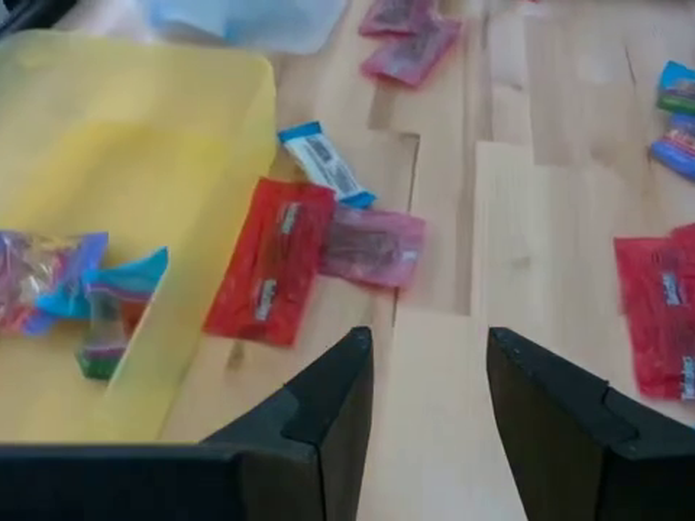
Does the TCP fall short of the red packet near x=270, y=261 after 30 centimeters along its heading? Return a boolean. false
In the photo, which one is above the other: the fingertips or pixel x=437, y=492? the fingertips
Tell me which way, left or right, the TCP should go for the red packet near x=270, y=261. left
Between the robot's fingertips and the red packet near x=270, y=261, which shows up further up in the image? the red packet near x=270, y=261
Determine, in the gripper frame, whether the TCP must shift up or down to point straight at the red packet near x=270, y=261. down
